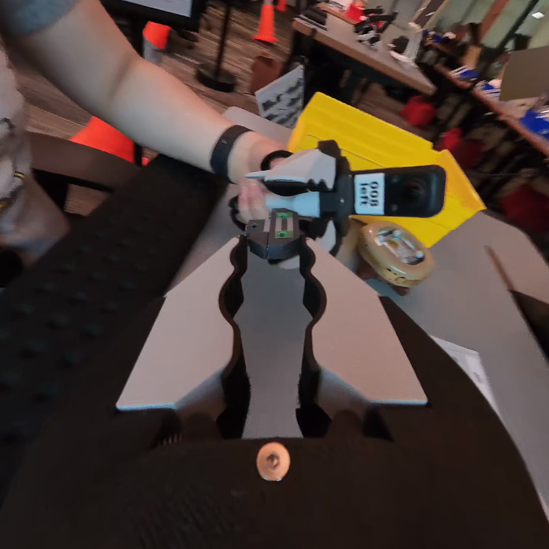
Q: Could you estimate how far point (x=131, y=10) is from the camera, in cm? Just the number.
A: 56.4
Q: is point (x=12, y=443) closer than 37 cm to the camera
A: yes
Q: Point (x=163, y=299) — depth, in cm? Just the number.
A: 9.4
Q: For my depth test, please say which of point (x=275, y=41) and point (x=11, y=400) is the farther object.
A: point (x=275, y=41)
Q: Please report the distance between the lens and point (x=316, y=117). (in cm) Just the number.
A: 53.5
